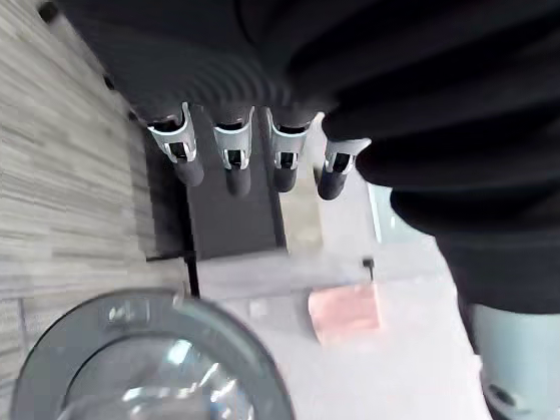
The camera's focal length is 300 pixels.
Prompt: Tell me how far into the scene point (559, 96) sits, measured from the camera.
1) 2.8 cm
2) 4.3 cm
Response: 2

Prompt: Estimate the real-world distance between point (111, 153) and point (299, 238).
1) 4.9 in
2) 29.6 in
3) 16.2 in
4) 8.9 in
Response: 2

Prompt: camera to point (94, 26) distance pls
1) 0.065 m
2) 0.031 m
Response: 1

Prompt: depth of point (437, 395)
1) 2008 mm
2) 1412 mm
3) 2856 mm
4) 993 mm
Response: 2

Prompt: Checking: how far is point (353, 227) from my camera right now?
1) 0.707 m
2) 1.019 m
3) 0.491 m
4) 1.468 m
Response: 4

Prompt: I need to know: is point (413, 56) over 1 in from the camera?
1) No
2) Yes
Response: 2

